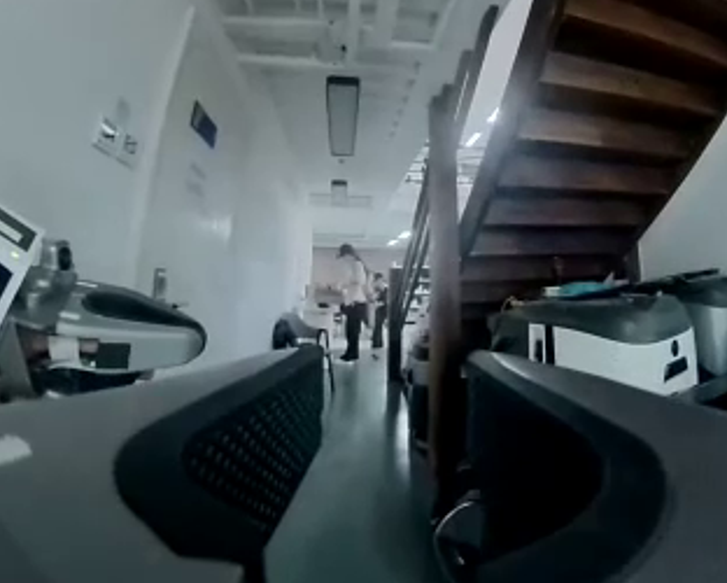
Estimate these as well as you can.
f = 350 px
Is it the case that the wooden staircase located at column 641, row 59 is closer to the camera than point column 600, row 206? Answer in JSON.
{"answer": true}
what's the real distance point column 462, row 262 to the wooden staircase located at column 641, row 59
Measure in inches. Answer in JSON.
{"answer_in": 57}
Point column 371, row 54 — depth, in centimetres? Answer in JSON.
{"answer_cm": 189}
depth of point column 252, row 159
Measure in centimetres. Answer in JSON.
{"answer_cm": 219}
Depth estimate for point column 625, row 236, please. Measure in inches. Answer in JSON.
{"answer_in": 79}
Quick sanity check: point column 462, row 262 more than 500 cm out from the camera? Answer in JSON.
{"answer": false}
